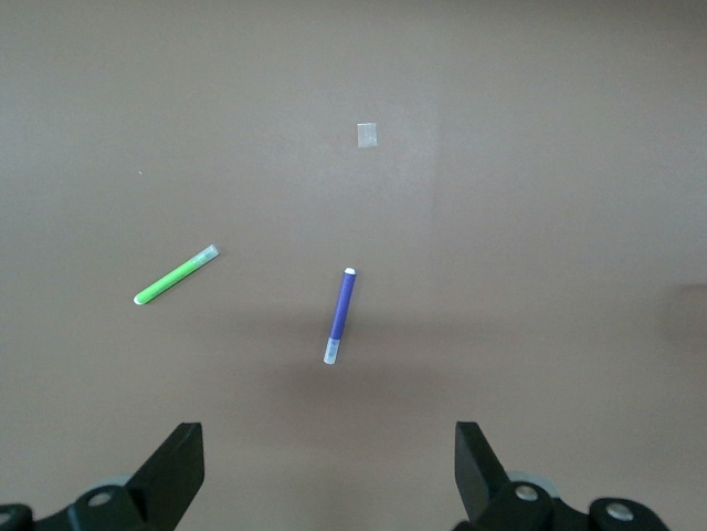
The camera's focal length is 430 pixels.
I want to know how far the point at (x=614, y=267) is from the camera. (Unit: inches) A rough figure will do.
Looks like 22 in.
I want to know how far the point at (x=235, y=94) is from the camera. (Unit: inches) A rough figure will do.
Looks like 22 in.
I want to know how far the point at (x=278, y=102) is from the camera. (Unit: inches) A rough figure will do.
Looks like 22 in.
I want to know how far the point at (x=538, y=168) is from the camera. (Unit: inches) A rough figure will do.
Looks like 22 in.
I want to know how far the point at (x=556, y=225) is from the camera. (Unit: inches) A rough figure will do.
Looks like 22 in.
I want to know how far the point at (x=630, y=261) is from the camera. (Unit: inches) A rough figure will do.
Looks like 22 in.
